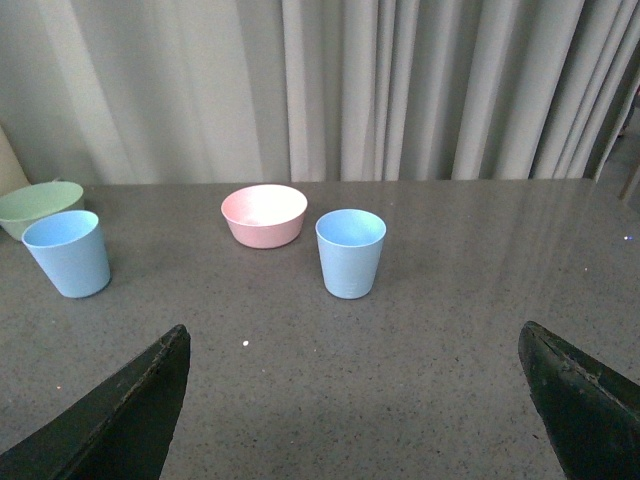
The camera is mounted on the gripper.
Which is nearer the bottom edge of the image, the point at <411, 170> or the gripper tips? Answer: the gripper tips
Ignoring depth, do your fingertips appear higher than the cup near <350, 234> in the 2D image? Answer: no
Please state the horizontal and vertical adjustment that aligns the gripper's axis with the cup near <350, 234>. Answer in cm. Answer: 2.7 right; 15.7 down
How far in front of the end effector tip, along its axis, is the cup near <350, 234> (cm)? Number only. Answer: 34.1
